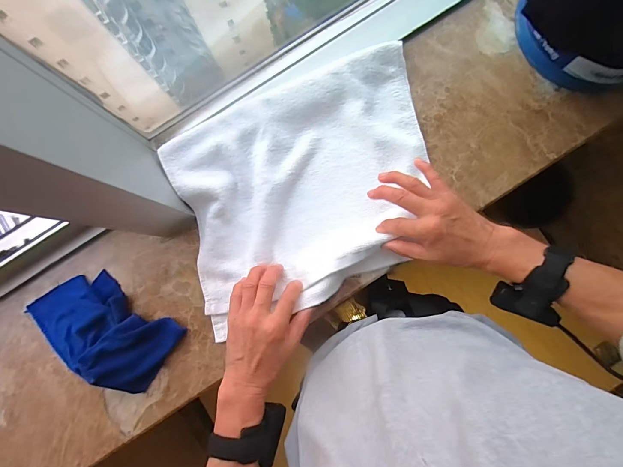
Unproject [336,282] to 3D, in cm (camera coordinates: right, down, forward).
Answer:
(3.4, 6.8, 45.8)

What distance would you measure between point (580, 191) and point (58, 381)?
1441 millimetres

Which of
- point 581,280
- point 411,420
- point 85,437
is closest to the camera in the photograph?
point 411,420

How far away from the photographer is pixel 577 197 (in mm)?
1104

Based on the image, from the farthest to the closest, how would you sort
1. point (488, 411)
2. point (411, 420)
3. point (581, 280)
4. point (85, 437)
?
point (85, 437), point (581, 280), point (411, 420), point (488, 411)

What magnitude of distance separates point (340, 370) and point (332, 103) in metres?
0.369

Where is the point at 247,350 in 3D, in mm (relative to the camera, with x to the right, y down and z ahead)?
(-76, 140, 389)

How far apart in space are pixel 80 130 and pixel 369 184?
0.357 meters

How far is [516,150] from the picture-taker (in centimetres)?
48.0

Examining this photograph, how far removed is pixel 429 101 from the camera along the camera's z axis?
495 mm

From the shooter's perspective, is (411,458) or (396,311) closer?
(411,458)

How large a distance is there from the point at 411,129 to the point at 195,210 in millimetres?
343

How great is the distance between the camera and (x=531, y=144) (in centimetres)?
48.1

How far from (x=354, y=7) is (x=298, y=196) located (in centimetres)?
31.4

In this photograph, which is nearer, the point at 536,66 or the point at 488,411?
the point at 488,411

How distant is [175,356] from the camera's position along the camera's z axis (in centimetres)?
47.3

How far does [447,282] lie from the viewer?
1.263 m

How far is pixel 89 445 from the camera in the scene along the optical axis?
18.15 inches

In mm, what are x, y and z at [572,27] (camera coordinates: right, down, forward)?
(290, -229, 363)

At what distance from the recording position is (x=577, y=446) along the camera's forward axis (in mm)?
178

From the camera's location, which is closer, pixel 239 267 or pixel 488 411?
pixel 488 411

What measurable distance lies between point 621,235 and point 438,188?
1047 mm

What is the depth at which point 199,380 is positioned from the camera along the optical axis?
0.468 metres
